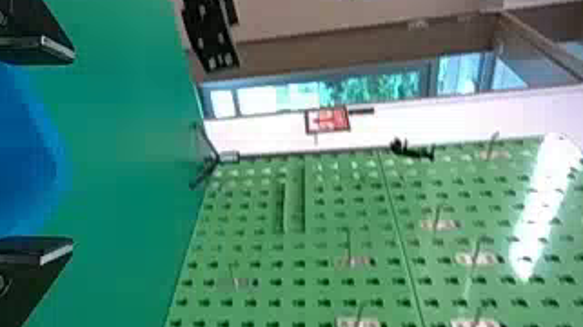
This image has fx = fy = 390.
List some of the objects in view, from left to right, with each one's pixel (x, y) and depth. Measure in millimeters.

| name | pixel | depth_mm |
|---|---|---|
| red sign | [320, 120] | 1607 |
| metal pegboard hook | [349, 260] | 850 |

